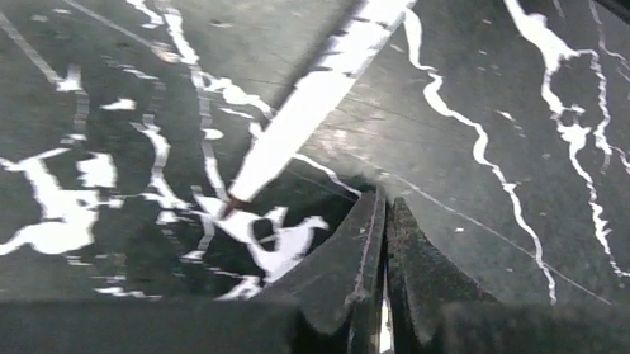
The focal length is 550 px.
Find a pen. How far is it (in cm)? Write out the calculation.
Position in the image: (370, 20)
Opposite edges: (356, 5), (392, 32)
Span in the image = √((392 − 356)² + (32 − 5)²) = 45 px
Real span ≈ 1.2 cm
Depth = focal length × real span / span in the image = 550 × 1.2 / 45 = 14.7 cm
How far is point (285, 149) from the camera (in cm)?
13.7
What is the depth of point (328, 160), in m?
0.14
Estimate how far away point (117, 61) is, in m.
0.12
